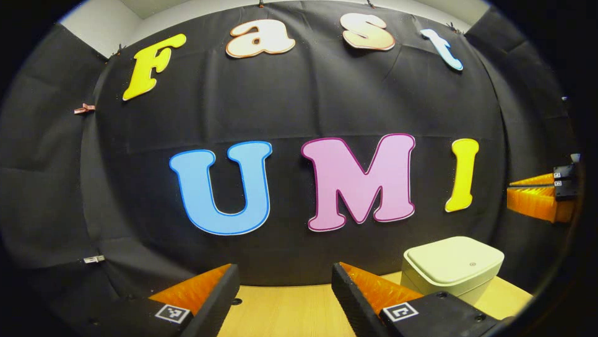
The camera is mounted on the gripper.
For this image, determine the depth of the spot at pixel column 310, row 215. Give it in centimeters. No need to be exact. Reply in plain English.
The spot at pixel column 310, row 215 sits about 56 centimetres away.
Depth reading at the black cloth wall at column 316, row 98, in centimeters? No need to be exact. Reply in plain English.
55 centimetres or so.
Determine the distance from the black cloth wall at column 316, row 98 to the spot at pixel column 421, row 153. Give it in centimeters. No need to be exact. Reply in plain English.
39 centimetres
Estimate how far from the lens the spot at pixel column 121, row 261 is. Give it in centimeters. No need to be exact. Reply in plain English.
Around 44 centimetres.
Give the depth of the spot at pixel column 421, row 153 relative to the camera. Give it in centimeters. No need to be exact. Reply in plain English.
Roughly 56 centimetres from the viewpoint.
